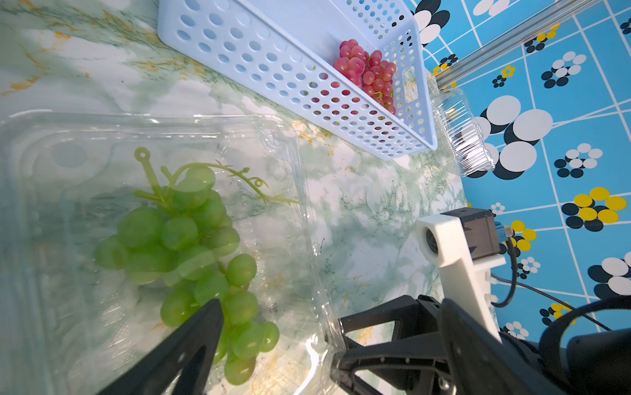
The basket at [260, 58] sits 18.6 centimeters from the gripper's fingertips.
